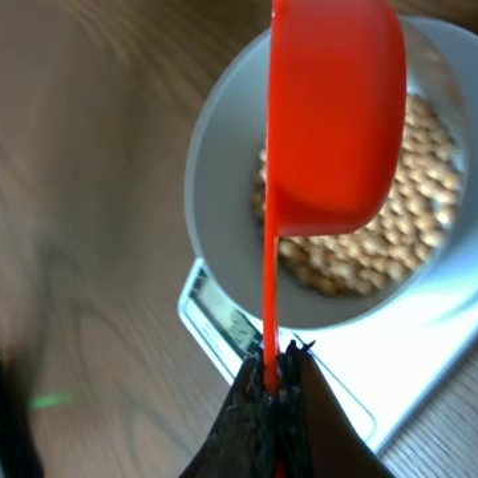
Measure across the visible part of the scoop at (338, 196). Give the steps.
Real size ≈ 2.7 cm
Opposite edges: (266, 194), (384, 198)
Size in pixels = sqrt((384 - 266)^2 + (198 - 194)^2) = 118 px
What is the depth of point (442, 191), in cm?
16.7
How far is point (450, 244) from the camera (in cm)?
16.8
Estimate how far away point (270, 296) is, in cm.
8.7
